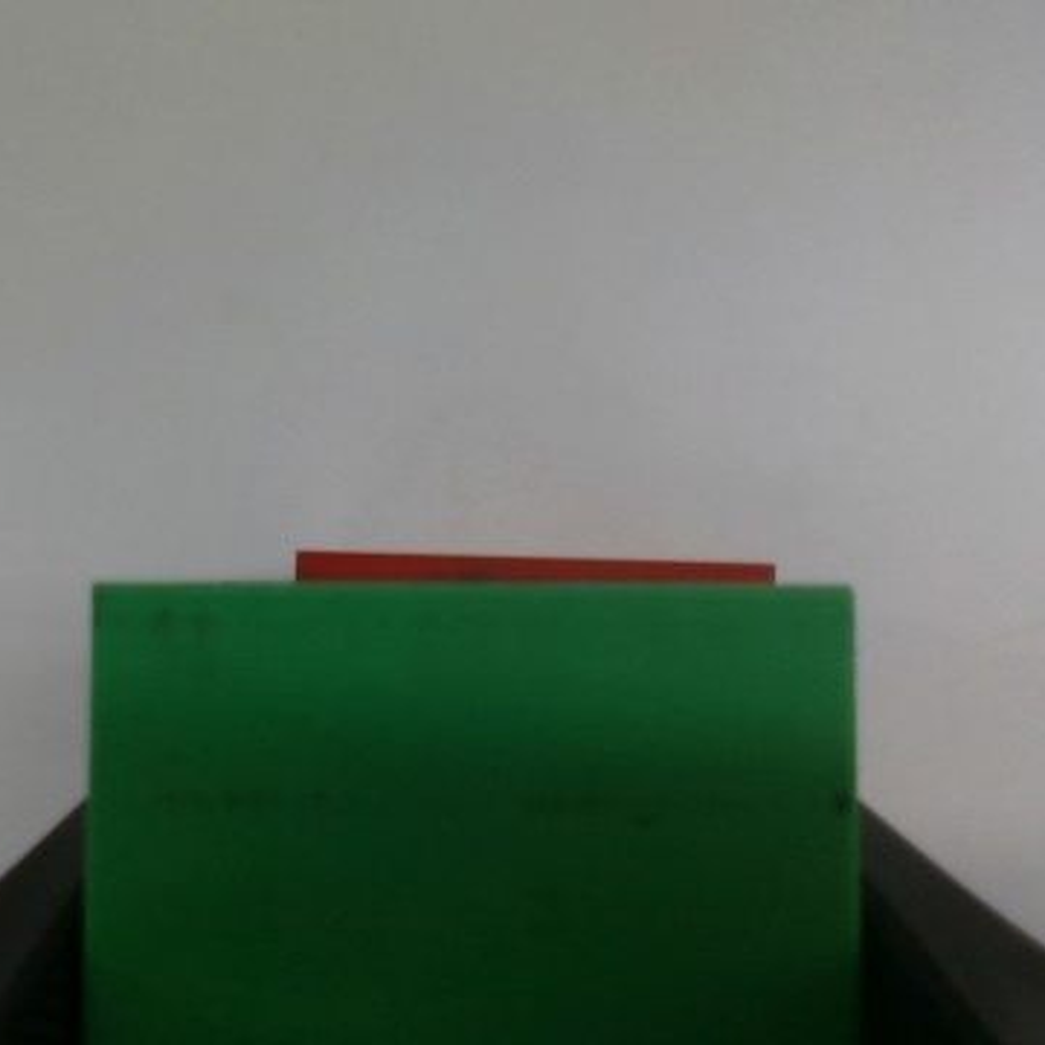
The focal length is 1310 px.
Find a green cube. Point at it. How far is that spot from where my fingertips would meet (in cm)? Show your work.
Where the fingertips would meet: at (479, 883), depth ≈ 11.9 cm
Green cube: at (474, 808), depth ≈ 8.3 cm
Ahead = object depth - fingertip depth = 8.3 - 11.9 = -3.6 cm
Right of the fingertips ≈ -0.3 cm
Down from the fingertips ≈ -1.4 cm
Total distance = √(ahead² + right² + down²) = √((-3.6)² + (-0.3)² + (-1.4)²) = 3.9 cm
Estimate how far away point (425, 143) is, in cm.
17.7
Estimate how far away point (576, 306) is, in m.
0.175
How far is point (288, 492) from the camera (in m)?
0.173
